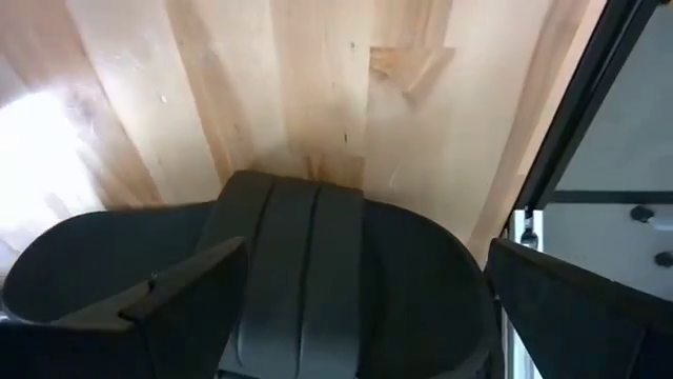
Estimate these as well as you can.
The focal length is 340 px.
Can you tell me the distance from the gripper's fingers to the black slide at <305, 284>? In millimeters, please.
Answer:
54 millimeters in a straight line.
